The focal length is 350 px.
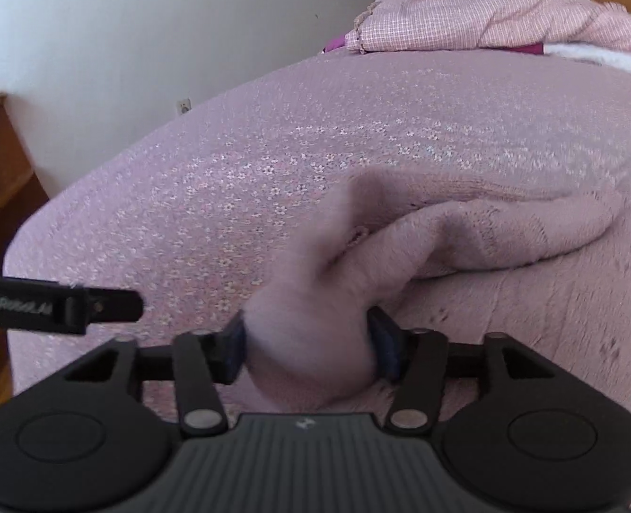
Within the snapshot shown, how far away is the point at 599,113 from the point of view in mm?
368

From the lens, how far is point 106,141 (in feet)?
4.51

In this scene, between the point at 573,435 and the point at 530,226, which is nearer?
the point at 573,435

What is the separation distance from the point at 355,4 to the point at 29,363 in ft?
10.19

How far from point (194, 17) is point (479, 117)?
5.707ft

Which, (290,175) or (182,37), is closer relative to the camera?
(290,175)

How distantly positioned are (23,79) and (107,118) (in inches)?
18.89

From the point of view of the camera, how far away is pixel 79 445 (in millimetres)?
43

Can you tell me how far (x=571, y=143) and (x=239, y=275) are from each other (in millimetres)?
394

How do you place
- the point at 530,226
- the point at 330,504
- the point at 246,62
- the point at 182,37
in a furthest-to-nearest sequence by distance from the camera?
the point at 246,62, the point at 182,37, the point at 530,226, the point at 330,504

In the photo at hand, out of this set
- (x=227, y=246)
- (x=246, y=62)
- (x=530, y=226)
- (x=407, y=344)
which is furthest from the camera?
(x=246, y=62)

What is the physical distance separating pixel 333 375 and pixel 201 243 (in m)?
0.23

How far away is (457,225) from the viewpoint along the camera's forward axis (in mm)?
168

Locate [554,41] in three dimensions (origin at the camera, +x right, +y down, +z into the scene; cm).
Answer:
(64.5, -55.7, 64.2)

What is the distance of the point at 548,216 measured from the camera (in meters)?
0.19

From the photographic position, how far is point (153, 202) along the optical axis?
405 mm

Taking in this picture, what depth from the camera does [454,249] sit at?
19.3 centimetres

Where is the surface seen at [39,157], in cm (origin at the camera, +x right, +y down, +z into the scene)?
(-120.4, -40.9, 113.9)

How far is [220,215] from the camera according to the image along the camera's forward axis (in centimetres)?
34.6

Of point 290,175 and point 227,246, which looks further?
point 290,175

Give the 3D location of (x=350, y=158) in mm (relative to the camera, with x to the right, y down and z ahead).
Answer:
(38, -106, 370)

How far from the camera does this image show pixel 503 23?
0.68 meters

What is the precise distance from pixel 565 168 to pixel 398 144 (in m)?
0.19
